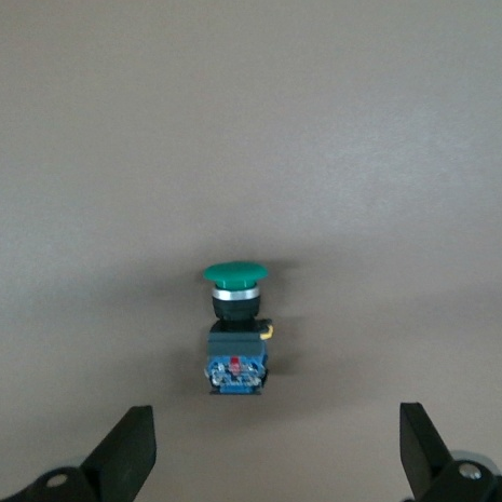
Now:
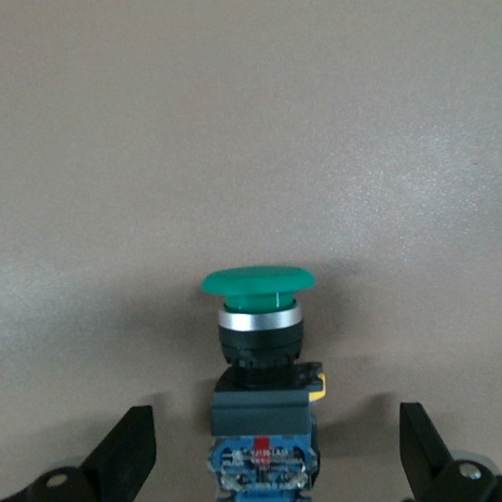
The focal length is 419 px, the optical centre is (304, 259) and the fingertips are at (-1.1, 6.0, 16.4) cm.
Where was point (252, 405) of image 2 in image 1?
[230, 340]
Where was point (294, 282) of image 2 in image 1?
[255, 274]
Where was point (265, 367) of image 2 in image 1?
[237, 320]
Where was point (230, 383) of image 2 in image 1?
[218, 328]
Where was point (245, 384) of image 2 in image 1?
[227, 329]
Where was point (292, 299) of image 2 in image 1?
[254, 283]
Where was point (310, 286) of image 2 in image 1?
[264, 276]
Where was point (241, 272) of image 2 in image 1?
[225, 266]
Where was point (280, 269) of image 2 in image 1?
[248, 264]
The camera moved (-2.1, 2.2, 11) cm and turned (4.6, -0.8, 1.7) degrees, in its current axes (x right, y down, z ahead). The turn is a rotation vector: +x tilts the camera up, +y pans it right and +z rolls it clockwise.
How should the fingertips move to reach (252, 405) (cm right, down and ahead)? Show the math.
In image 1: (230, 340)
Lens distortion: small
Without the rotation = (230, 340) rotated by (-4.6, 0.8, -1.7) degrees = (238, 377)
Parallax in y = 377 − 405 = -28 px
Pixels from centre = 377 − 259 = 118 px
Depth = (focal length × move down − pixels from centre × move ahead) / parallax = (419 × 2.2 − 118 × 11) / (-28) = (921.8 − 1298) / (-28) = -376.2 / (-28) = 13.4 cm
Right of the camera = (x − centre x) × depth / focal length = (252 − 304) × 13.4 / 419 = -1.7 cm
Down from the camera = (y − centre y) × depth / focal length = (405 − 259) × 13.4 / 419 = 4.7 cm
From the fingertips = (right, down, depth) − fingertips = (-1.7, 4.7, 13.4) − (-1.1, 6.0, 16.4) = (-0.6, -1.3, -3.0) cm
Is that point where the fingertips would close? maybe
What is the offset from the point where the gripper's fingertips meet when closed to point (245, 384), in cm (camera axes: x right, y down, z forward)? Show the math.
In image 1: (227, 329)
Lens distortion: small
Without the rotation = (227, 329) rotated by (-4.6, 0.8, -1.7) degrees = (234, 366)
Parallax in y = 366 − 384 = -18 px
Pixels from centre = 366 − 259 = 107 px
Depth = (focal length × move down − pixels from centre × move ahead) / parallax = (419 × 2.2 − 107 × 11) / (-18) = (921.8 − 1177) / (-18) = -255.2 / (-18) = 14.2 cm
Right of the camera = (x − centre x) × depth / focal length = (245 − 304) × 14.2 / 419 = -2.0 cm
Down from the camera = (y − centre y) × depth / focal length = (384 − 259) × 14.2 / 419 = 4.2 cm
From the fingertips = (right, down, depth) − fingertips = (-2.0, 4.2, 14.2) − (-1.1, 6.0, 16.4) = (-0.9, -1.8, -2.2) cm
Is that point where the fingertips would close? no
